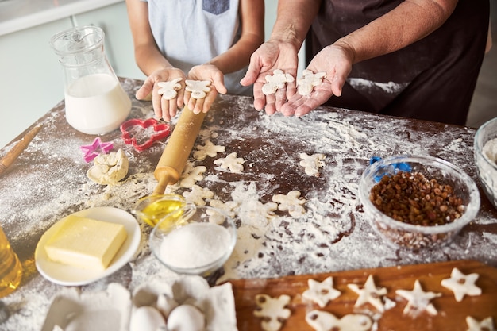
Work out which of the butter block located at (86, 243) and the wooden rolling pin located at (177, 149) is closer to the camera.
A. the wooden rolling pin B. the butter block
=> B
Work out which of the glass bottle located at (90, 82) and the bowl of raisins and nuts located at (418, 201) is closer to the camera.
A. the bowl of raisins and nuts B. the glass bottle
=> A
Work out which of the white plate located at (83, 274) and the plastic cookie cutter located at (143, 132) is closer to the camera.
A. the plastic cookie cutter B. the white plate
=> B
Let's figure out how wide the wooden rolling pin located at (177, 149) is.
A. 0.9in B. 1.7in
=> B
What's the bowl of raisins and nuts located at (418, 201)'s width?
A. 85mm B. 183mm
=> B
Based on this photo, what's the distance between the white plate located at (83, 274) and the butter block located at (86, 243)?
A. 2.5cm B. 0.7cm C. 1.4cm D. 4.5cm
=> D
